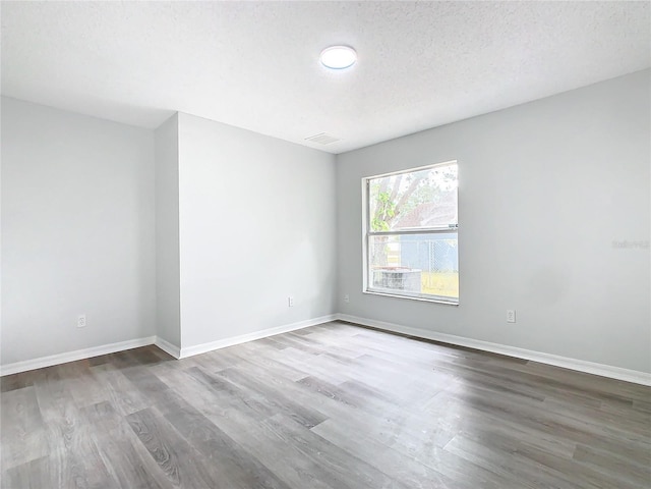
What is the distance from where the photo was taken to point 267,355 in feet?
11.1

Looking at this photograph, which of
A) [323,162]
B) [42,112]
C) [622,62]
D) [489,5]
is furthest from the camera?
[323,162]

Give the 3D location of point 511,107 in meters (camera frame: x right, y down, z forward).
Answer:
(1.86, -1.37, 3.27)

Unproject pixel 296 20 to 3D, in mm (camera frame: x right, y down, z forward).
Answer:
(-175, -1345, 1972)

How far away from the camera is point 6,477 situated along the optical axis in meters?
1.62

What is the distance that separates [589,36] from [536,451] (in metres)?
2.58

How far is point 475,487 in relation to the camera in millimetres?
1533

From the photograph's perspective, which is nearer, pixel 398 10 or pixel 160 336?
pixel 398 10

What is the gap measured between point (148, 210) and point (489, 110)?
12.9ft

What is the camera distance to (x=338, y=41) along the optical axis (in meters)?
2.17

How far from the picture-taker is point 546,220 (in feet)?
10.1

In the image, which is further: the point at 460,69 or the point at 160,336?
the point at 160,336

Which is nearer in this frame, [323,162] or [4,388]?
[4,388]

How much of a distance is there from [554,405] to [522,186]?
1.97m

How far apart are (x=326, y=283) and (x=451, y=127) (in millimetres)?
2635

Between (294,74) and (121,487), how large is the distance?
9.19 ft

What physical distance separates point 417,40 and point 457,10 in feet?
1.02

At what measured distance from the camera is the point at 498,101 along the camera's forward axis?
314 centimetres

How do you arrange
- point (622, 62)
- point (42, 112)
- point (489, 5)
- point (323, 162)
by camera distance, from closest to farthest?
1. point (489, 5)
2. point (622, 62)
3. point (42, 112)
4. point (323, 162)

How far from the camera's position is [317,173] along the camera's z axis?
4766 millimetres

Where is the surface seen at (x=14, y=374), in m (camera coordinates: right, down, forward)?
(-2.79, 1.17, 2.94)

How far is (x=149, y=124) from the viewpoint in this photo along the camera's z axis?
3707mm

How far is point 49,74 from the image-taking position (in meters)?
2.58
